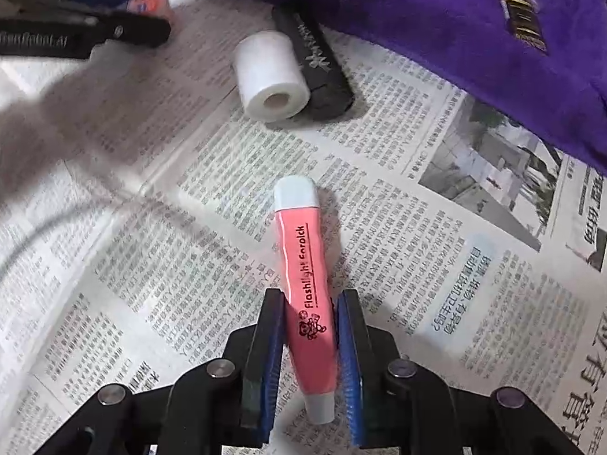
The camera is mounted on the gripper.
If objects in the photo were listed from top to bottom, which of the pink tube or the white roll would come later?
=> The pink tube.
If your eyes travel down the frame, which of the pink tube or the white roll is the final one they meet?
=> The pink tube.
